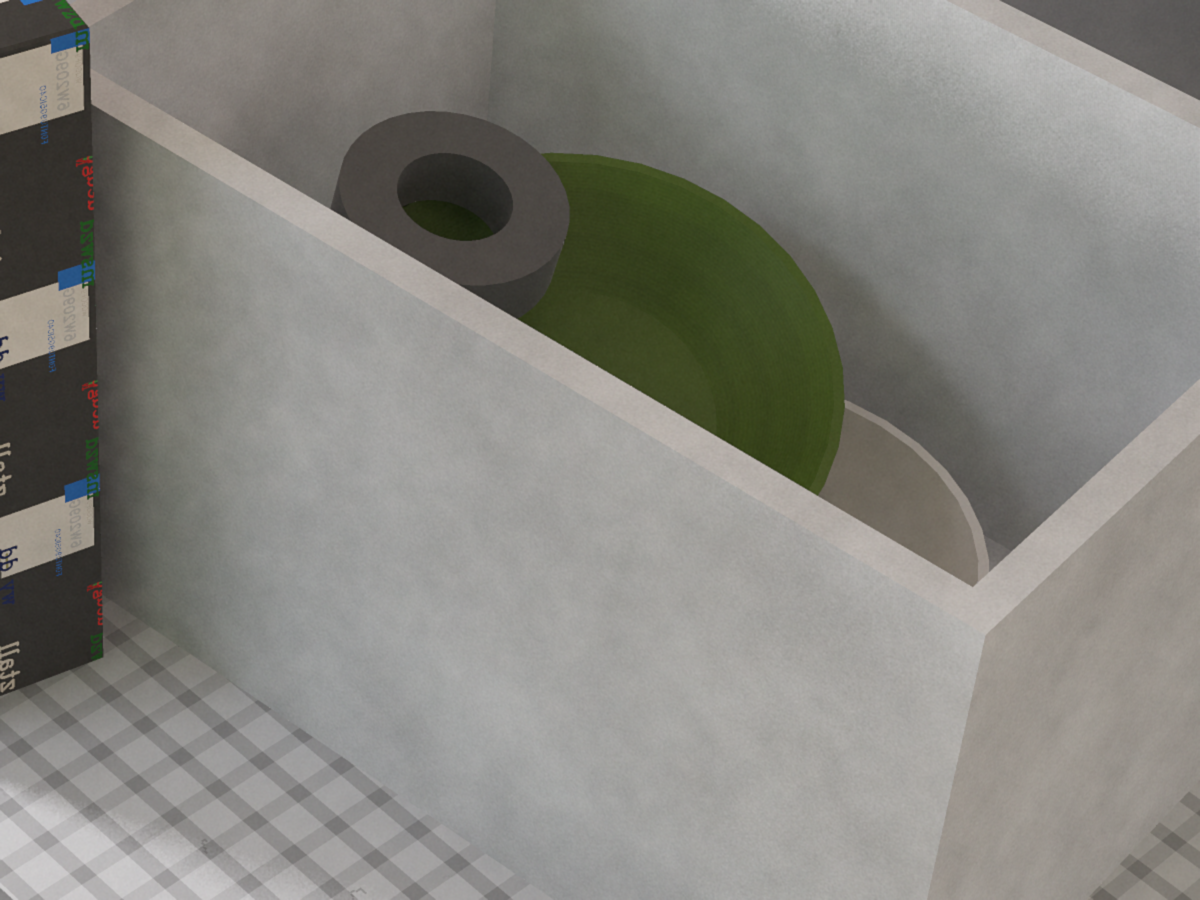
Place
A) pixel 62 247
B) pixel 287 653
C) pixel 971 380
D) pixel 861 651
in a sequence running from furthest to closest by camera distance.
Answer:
pixel 971 380, pixel 287 653, pixel 62 247, pixel 861 651

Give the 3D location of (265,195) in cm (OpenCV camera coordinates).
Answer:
(-8.0, -6.1, 83.1)

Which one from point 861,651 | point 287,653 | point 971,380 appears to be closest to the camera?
point 861,651

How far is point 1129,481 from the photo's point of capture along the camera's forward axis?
30.71 inches

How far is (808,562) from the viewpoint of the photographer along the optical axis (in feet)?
2.51

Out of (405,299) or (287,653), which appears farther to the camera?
(287,653)

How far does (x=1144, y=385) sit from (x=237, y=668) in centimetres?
25.7

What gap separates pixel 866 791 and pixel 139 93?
0.27m

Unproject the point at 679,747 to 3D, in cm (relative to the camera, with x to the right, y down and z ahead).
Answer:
(1.9, 7.1, 83.0)

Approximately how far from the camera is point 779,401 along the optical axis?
37.45 inches

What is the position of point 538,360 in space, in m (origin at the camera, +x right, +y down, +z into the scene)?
(-0.014, -0.021, 0.794)

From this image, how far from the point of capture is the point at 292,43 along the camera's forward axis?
3.126 feet

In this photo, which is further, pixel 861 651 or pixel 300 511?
pixel 300 511

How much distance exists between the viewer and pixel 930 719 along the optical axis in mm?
766

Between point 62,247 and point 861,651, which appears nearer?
point 861,651

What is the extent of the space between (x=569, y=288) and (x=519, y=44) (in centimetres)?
9.5

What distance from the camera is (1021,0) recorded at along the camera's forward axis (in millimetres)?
1219

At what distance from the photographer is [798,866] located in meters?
0.82

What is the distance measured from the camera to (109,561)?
0.95 m

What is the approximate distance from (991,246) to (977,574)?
0.295 feet

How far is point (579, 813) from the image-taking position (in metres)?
0.87

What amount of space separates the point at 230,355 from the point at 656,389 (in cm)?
14.3

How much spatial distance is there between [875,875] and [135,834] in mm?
209
